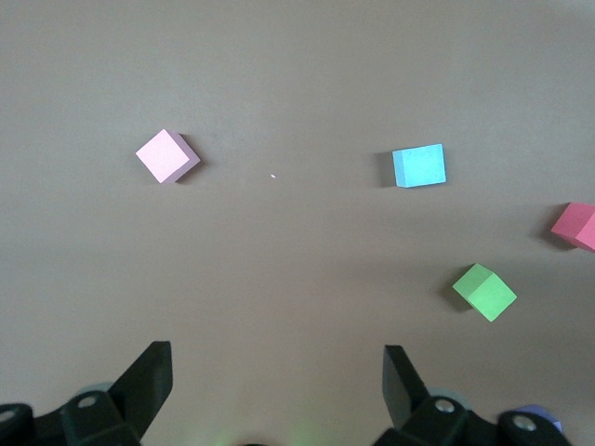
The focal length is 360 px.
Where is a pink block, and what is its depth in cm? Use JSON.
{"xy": [165, 155], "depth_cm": 56.2}
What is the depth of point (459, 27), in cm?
57.8
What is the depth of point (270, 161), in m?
0.615
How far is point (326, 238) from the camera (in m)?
0.634
